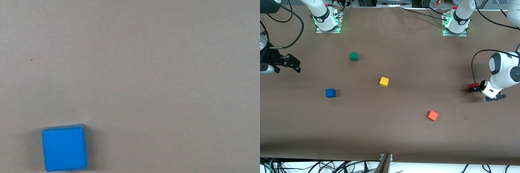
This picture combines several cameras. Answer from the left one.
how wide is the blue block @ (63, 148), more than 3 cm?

yep

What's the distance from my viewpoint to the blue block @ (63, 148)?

Around 525 mm.

